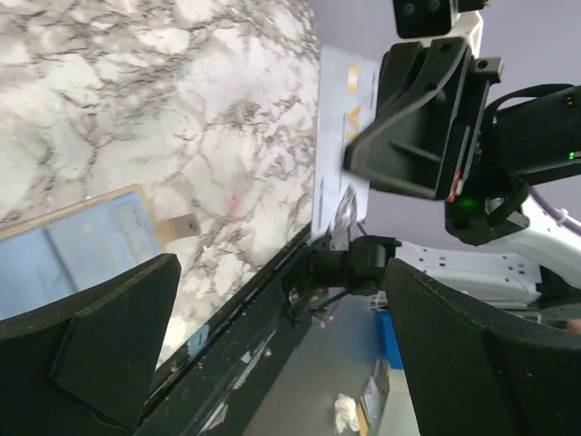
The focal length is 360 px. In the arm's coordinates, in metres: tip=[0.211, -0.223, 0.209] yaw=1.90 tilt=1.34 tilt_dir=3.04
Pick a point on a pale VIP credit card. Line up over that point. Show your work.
Pale VIP credit card: at (349, 76)
Where the gripper would land: (43, 278)
Error right in the picture ≈ 0.019 m
Error up in the picture ≈ 0.091 m
Picture right, in the arm's axes = (cos(yaw), sin(yaw)) = (cos(1.90), sin(1.90)) = (-0.323, 0.946)
Picture up, in the arm's axes = (-sin(yaw), cos(yaw)) = (-0.946, -0.323)
Move = error right × picture right + error up × picture up = 0.019 × (-0.323, 0.946) + 0.091 × (-0.946, -0.323) = (-0.092, -0.011) m
Goal = tip + move = (0.211, -0.223) + (-0.092, -0.011) = (0.119, -0.234) m
Length of the move = √((-0.092)² + (-0.011)²) = 0.093 m
Lined up before moving (within 0.02 m)? 0.093 ≥ 0.02, so no
